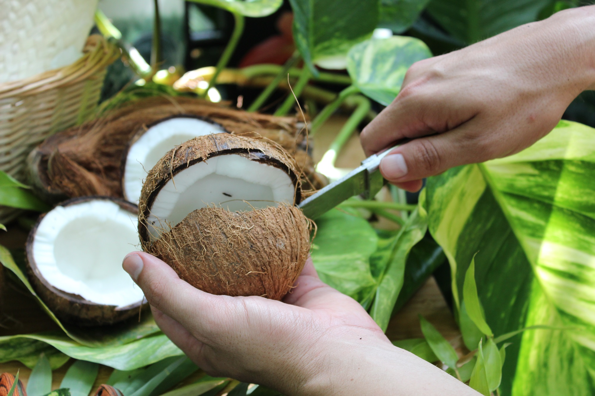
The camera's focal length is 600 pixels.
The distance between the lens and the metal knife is 0.394 m.
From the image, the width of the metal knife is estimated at 0.020 m.
